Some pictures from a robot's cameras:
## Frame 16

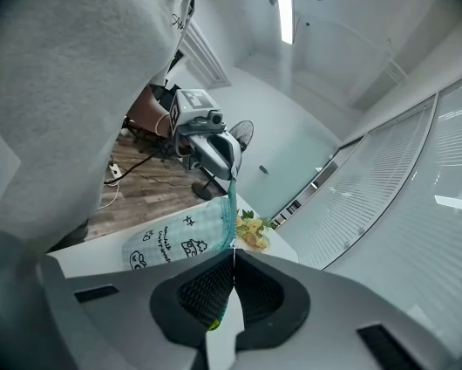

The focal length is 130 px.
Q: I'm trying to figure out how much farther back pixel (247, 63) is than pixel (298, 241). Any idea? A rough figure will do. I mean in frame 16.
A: 5 ft.
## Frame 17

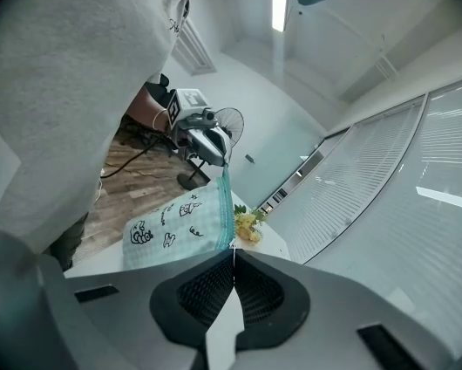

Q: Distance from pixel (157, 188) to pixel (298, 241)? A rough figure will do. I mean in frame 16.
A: 6 ft.
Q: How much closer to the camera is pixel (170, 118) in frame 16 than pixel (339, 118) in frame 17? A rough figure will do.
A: 6 ft.
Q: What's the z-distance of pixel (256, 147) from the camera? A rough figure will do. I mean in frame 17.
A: 8 ft.
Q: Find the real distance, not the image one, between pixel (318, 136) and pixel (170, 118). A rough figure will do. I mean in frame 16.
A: 9 ft.
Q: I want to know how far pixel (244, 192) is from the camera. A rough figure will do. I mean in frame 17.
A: 9 ft.
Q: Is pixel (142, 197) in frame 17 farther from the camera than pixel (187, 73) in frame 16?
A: No.
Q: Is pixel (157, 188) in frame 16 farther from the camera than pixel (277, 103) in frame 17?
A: No.
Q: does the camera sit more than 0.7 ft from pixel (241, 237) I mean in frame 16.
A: Yes.
